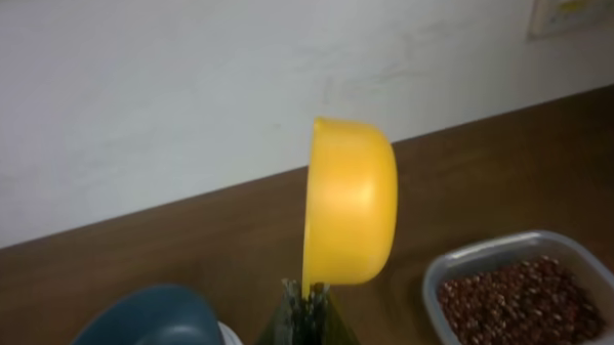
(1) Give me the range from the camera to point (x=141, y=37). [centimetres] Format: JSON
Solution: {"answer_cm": 44.0}
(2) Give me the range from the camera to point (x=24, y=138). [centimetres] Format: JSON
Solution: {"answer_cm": 50.3}
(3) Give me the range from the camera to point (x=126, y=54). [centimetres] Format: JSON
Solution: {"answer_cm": 45.1}
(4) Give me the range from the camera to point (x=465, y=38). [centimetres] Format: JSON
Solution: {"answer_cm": 50.1}
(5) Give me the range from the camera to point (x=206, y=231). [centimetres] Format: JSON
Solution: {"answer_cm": 54.3}
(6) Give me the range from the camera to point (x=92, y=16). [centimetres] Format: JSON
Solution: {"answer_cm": 41.9}
